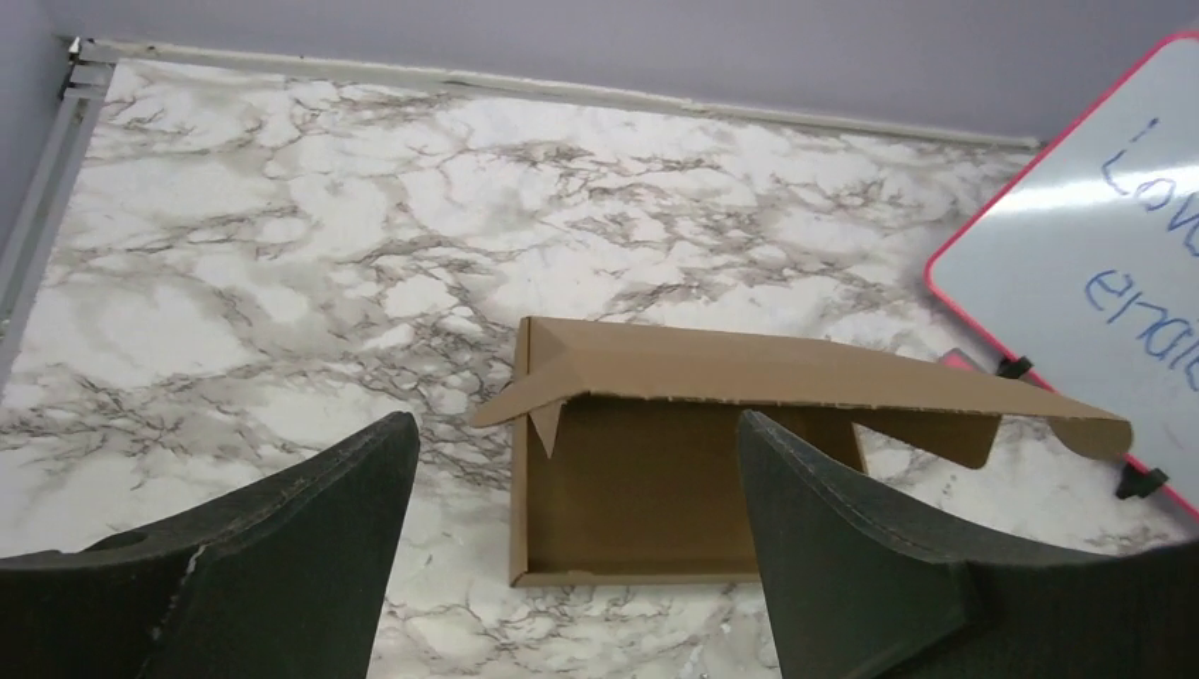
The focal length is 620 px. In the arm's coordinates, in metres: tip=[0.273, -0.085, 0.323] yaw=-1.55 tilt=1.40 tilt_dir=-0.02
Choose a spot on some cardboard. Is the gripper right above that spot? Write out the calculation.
Cardboard: pixel (622, 517)
Where the gripper would land: (486, 602)
Error right in the picture ≈ 0.096 m
Error up in the picture ≈ 0.062 m
Picture right, in the arm's axes = (cos(yaw), sin(yaw)) = (cos(-1.55), sin(-1.55)) = (0.021, -1.000)
Picture up, in the arm's axes = (-sin(yaw), cos(yaw)) = (1.000, 0.021)
Move = error right · picture right + error up · picture up = 0.096 · (0.021, -1.000) + 0.062 · (1.000, 0.021) = (0.064, -0.095) m
New position = tip + move = (0.273, -0.085) + (0.064, -0.095) = (0.337, -0.180) m
Length of the move = √(0.064² + (-0.095)²) = 0.115 m
Lined up (within 0.02 m)? 0.115 ≥ 0.02, so no
